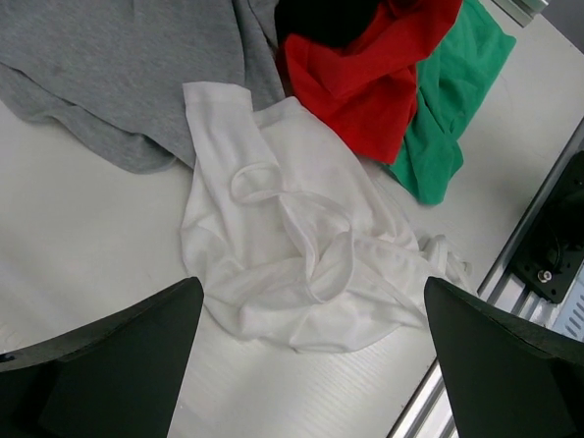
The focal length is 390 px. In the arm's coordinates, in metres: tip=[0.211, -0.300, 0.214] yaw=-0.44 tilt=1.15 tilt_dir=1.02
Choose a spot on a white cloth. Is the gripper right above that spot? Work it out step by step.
White cloth: at (306, 264)
Going straight down, the gripper lands at: (262, 316)
Error right in the picture ≈ 0.038 m
Error up in the picture ≈ 0.048 m
Picture right, in the arm's axes = (cos(yaw), sin(yaw)) = (cos(-0.44), sin(-0.44)) = (0.905, -0.426)
Picture up, in the arm's axes = (-sin(yaw), cos(yaw)) = (0.426, 0.905)
Move = error right × picture right + error up × picture up = 0.038 × (0.905, -0.426) + 0.048 × (0.426, 0.905) = (0.055, 0.027) m
Target = tip + move = (0.211, -0.300) + (0.055, 0.027) = (0.266, -0.273) m
Distance to move = √(0.055² + 0.027²) = 0.061 m
Lined up (within 0.02 m)? 0.061 ≥ 0.02, so no
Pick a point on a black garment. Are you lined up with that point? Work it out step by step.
Black garment: at (332, 24)
Going straight down, the gripper lands at: (262, 316)
Error right in the picture ≈ 0.048 m
Error up in the picture ≈ 0.257 m
Picture right, in the arm's axes = (cos(yaw), sin(yaw)) = (cos(-0.44), sin(-0.44)) = (0.905, -0.426)
Picture up, in the arm's axes = (-sin(yaw), cos(yaw)) = (0.426, 0.905)
Move = error right × picture right + error up × picture up = 0.048 × (0.905, -0.426) + 0.257 × (0.426, 0.905) = (0.153, 0.212) m
Target = tip + move = (0.211, -0.300) + (0.153, 0.212) = (0.364, -0.088) m
Distance to move = √(0.153² + 0.212²) = 0.261 m
Lined up (within 0.02 m)? 0.261 ≥ 0.02, so no
